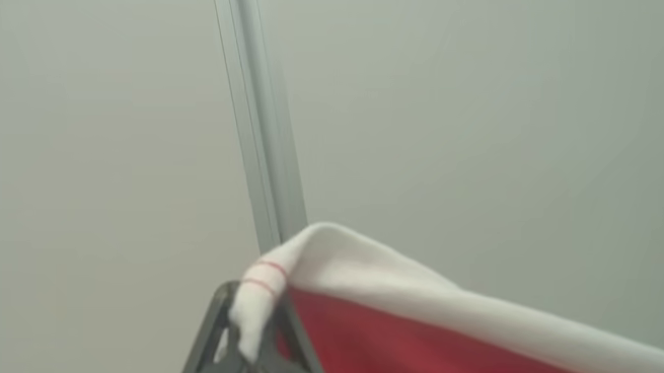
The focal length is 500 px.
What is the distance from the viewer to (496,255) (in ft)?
2.501

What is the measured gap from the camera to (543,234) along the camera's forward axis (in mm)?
810

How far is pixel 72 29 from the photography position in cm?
49.9

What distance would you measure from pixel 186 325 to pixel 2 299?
0.609ft

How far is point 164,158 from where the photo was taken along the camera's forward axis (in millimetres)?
534

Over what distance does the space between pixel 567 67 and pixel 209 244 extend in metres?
0.628

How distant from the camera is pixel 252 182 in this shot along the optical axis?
1.930 ft

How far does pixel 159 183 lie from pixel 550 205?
600mm

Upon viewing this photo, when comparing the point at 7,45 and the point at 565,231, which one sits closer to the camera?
the point at 7,45

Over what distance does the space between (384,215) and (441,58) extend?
0.232 metres

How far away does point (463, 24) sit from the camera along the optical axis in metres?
0.753

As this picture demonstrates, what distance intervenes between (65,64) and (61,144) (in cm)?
8.2

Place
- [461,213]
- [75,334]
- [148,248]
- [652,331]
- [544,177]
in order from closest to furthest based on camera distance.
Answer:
1. [75,334]
2. [148,248]
3. [461,213]
4. [544,177]
5. [652,331]

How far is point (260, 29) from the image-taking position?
0.606m

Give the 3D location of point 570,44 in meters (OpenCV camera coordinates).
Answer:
(0.363, -0.215, 0.852)

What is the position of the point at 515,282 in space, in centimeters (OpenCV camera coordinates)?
(27.5, 14.7, 77.6)

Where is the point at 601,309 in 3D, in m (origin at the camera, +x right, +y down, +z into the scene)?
(0.450, 0.208, 0.867)

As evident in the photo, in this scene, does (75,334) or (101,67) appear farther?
(101,67)

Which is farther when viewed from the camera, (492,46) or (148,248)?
(492,46)

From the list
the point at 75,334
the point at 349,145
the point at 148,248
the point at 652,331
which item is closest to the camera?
the point at 75,334

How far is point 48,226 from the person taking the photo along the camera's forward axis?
0.457 meters

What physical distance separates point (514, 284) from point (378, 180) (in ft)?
0.925

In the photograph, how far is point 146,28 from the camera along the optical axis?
542mm
